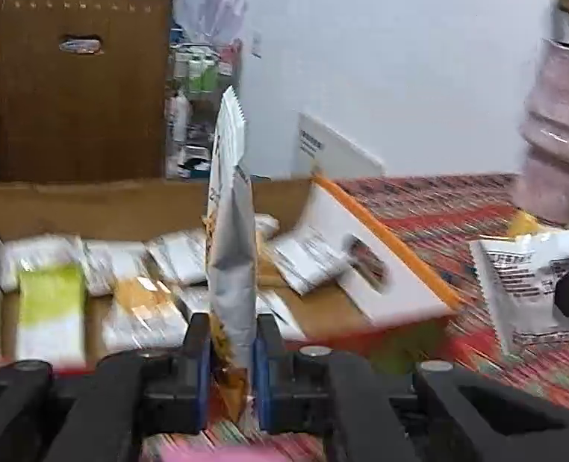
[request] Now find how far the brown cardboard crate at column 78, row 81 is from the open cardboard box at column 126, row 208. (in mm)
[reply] 684mm
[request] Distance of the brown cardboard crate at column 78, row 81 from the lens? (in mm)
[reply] 1025mm
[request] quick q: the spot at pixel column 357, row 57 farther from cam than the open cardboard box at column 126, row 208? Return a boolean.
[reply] True
